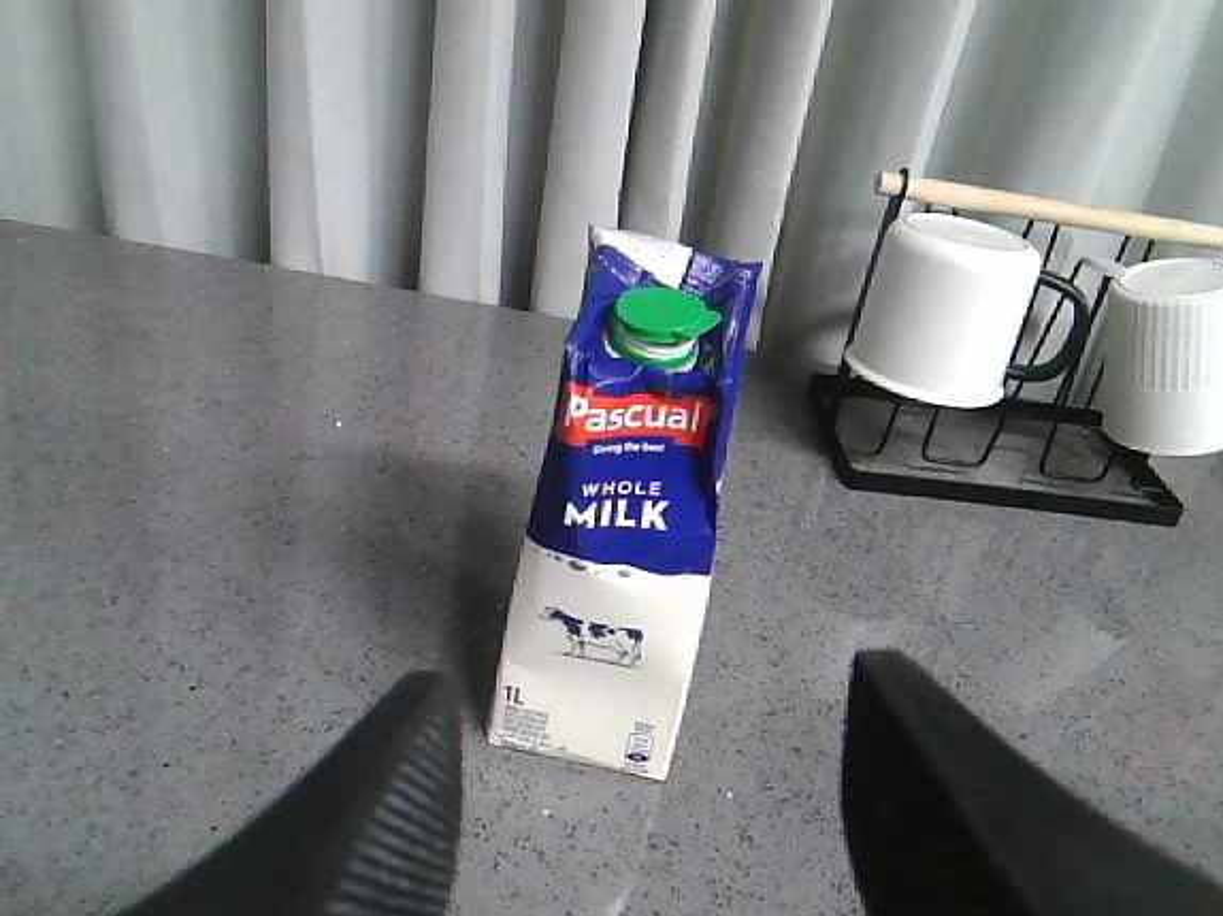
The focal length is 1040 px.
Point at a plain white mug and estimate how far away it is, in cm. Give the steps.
Location: (953, 277)
Opposite edges: (868, 283), (1078, 355)
Size in the image = sqrt((1078 - 868)**2 + (355 - 283)**2) = 222 px
True size ~ 13.0 cm
Depth = focal length * true size / size in the image = 1040 * 13.0 / 222 = 60.9 cm
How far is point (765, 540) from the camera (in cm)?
59.1
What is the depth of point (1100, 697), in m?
0.527
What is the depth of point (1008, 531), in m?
0.649
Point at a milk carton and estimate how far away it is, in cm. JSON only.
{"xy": [618, 554], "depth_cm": 36.2}
